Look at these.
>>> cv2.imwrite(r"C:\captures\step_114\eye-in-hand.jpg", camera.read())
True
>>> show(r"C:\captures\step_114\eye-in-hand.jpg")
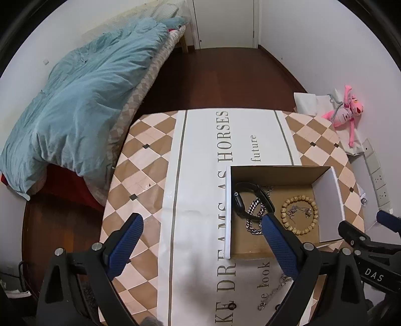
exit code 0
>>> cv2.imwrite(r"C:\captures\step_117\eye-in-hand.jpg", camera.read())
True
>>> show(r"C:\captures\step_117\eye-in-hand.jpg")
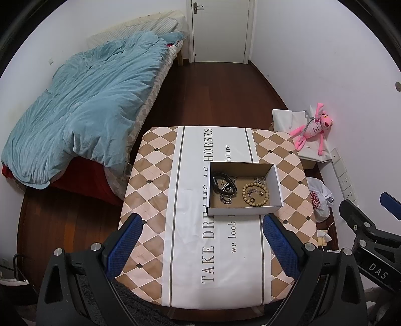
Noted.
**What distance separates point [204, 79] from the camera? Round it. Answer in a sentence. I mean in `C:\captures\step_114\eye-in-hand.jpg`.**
I'd estimate 124 centimeters.

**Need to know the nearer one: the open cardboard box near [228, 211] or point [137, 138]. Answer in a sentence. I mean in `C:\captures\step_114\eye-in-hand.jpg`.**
The open cardboard box near [228, 211] is closer to the camera.

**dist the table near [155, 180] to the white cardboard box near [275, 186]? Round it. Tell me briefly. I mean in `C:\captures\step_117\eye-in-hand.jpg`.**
About 34 centimeters.

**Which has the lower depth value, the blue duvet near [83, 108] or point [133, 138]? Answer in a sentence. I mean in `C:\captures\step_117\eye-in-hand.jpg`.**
That would be the blue duvet near [83, 108].

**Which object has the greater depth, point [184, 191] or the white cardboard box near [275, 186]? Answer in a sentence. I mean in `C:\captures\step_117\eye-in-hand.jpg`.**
It would be point [184, 191].

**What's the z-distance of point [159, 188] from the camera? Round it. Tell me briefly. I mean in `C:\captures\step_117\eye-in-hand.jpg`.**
Depth: 43 centimeters.

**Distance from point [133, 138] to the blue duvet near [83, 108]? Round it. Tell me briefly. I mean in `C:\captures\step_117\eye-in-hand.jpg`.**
Close to 25 centimeters.

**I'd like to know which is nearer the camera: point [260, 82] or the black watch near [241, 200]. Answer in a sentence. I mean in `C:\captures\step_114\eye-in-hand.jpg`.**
Pretty sure it's the black watch near [241, 200].

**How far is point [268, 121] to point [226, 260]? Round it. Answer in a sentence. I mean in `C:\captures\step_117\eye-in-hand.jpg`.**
My estimate is 127 centimeters.

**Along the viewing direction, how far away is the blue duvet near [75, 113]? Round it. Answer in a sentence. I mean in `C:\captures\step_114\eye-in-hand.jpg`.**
Its depth is about 25 centimeters.

